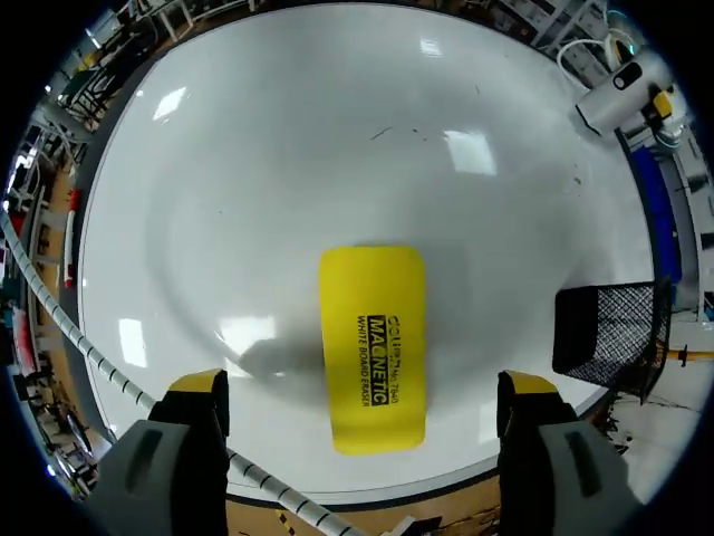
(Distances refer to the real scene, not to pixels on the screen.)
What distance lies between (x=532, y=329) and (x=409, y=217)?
0.405ft

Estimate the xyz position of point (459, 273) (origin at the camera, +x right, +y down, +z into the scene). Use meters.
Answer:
(0.059, 0.000, 0.137)

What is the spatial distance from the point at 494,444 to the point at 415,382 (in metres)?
0.12

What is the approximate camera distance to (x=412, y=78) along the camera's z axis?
0.498 feet

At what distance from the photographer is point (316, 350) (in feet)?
0.42

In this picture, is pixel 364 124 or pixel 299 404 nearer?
pixel 299 404

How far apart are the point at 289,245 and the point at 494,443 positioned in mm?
212

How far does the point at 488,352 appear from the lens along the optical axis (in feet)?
0.44

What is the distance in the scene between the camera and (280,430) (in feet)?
0.39

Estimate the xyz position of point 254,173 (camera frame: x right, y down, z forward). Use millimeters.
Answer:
(-72, -66, 134)

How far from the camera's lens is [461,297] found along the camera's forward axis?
13.6 centimetres

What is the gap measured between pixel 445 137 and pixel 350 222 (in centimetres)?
10.0

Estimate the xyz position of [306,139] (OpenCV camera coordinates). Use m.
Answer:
(-0.039, -0.092, 0.139)

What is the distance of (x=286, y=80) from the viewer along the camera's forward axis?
144 millimetres

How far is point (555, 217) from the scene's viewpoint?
0.487 feet

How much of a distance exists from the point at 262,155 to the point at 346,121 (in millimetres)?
64

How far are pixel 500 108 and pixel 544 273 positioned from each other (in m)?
0.16

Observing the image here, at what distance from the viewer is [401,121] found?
0.14 m

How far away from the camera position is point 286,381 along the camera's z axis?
12.4 centimetres
